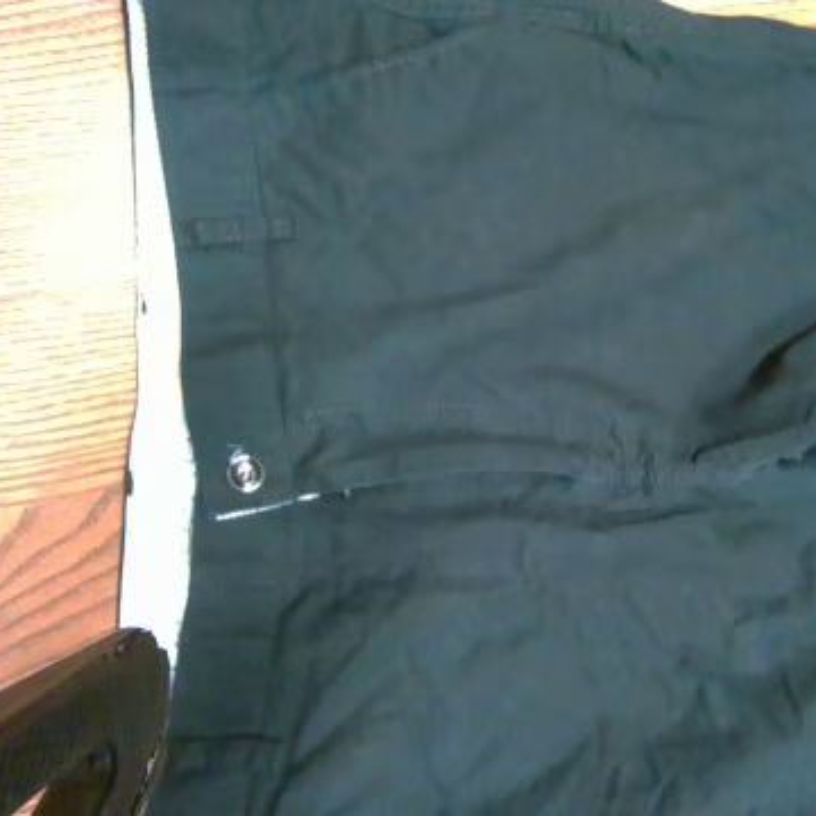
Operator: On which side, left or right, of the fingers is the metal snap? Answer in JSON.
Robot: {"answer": "left"}
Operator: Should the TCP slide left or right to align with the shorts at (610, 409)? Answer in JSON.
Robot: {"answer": "right"}
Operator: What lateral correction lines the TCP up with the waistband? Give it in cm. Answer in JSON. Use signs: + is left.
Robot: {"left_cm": 16.1}
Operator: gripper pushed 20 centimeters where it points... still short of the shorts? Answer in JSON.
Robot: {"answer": true}
